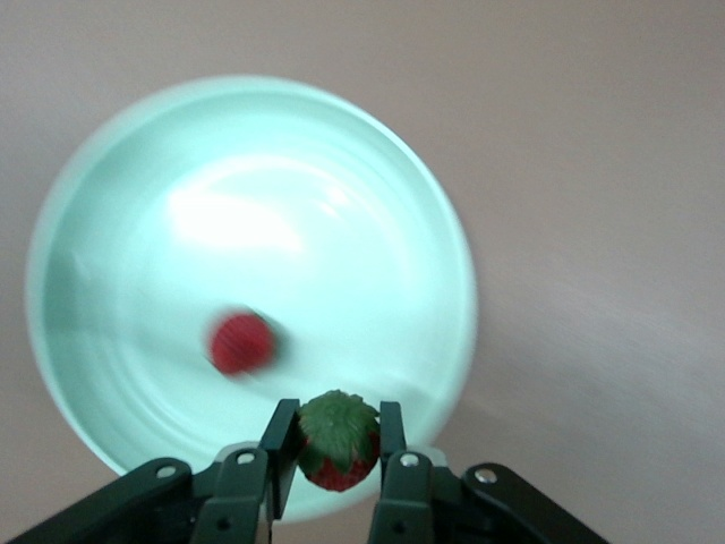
How much distance separates the camera from the strawberry located at x=338, y=445?
a: 20.9 cm
b: 32.4 cm
c: 13.5 cm
d: 50.2 cm
Answer: c
Which one's further back, the point at x=279, y=452 or the point at x=35, y=141?
a: the point at x=279, y=452
b: the point at x=35, y=141
Answer: b
Tell me how far into the scene the point at x=36, y=449 sits, measured from the camera.
a: 48.6 cm
b: 22.6 cm
c: 33.2 cm
Answer: b
Does the gap between the lens and the point at x=612, y=58 exceed 10 cm?
a: No
b: Yes
Answer: b
In this photo, does the point at x=436, y=105 lie less than 10 cm from the point the shot was taken from?
a: Yes
b: No
Answer: b
What is the depth value of the point at x=470, y=351?
a: 22.0 cm
b: 35.4 cm
c: 8.4 cm
d: 13.6 cm
Answer: a
The point at x=436, y=105 from the point at x=36, y=449, distance?
a: 48.2 cm
b: 27.2 cm
Answer: b
